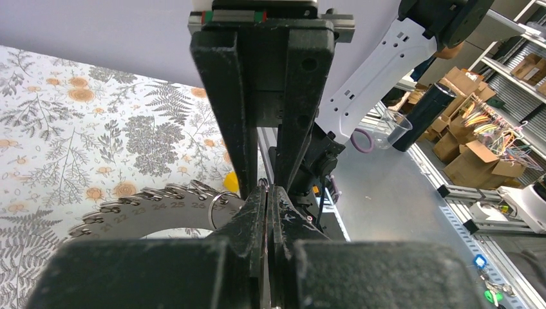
Input: Quick check: how far is the spot at (318, 201) from the spot at (192, 89) (inches)?
Output: 15.6 inches
Input: Quick check: how far is the spot at (219, 145) from the spot at (0, 131) (inches)?
Output: 12.9 inches
Input: Quick check: how far is the spot at (142, 126) from the spot at (486, 112) (inches)?
Output: 149.9 inches
Input: Identify whichever of the spot at (512, 59) and the spot at (0, 131) lies farther from the camera.
Output: The spot at (512, 59)
